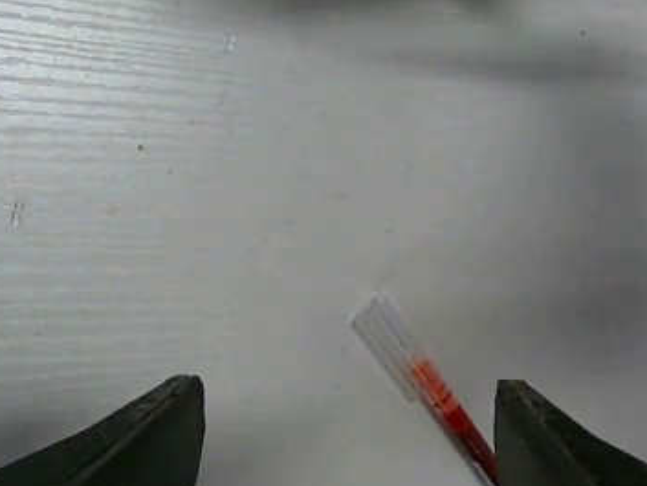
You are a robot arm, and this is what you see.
[INFO] 3D dist point 261,393 to point 603,33 (inches): 8.6
[INFO] greater camera distance (point 90,444, point 120,263): point 120,263
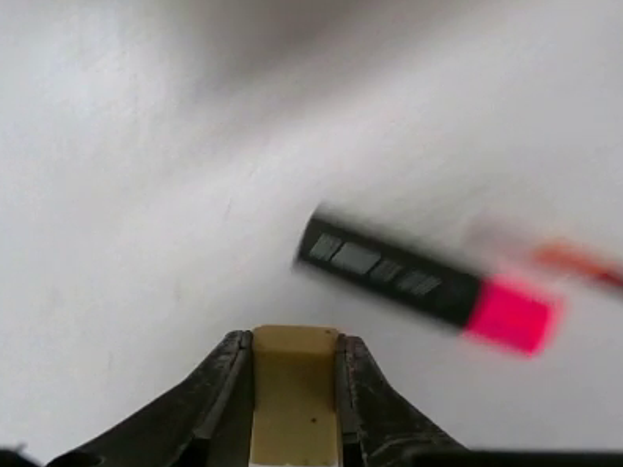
[INFO] 3D dist point 254,110 to point 294,334 (inches): 4.4
[INFO] greater camera distance (point 294,334, point 233,123): point 233,123
